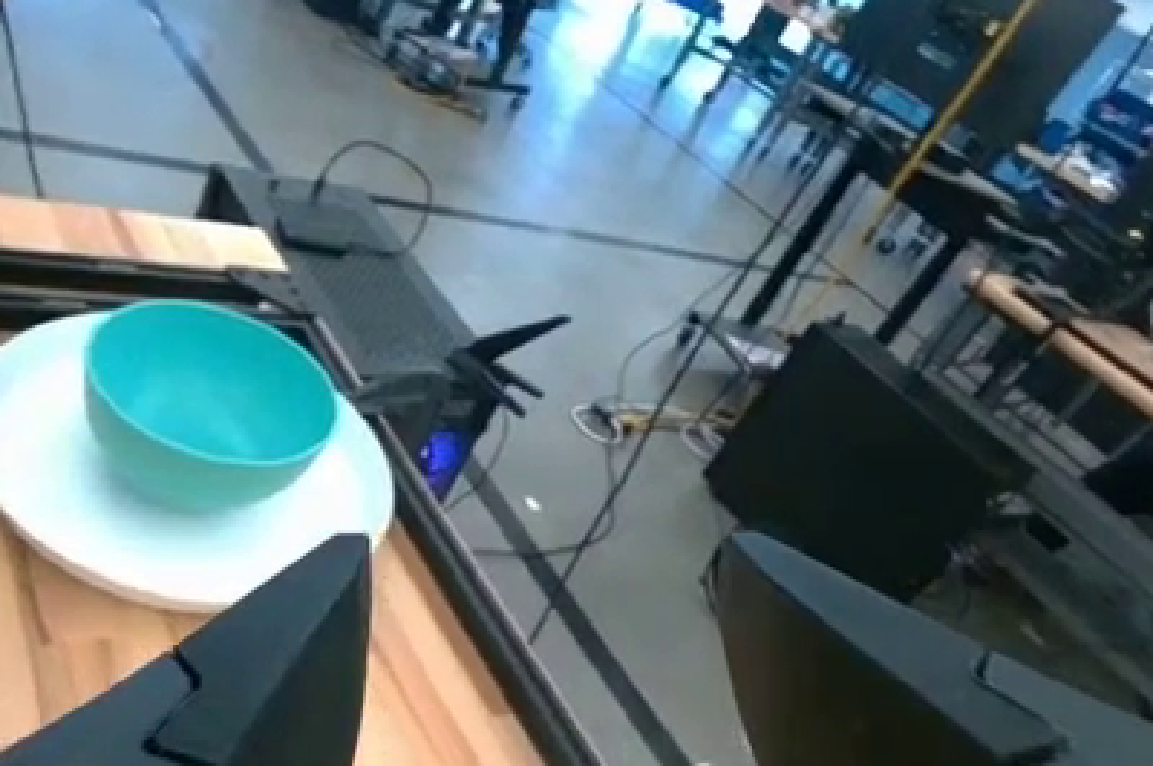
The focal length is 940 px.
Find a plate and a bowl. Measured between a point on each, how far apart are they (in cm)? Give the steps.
Plate: at (180, 562), depth ≈ 51.3 cm
Bowl: at (206, 390), depth ≈ 61.1 cm
Offset in the image plane ≈ 9.8 cm
Depth offset = 61.1 - 51.3 = 9.8 cm
Total distance = √(offset in the image plane² + depth offset²) = √(9.8² + 9.8²) = 13.9 cm
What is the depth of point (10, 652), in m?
0.444
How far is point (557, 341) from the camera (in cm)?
302.9
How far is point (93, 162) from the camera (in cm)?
277.2
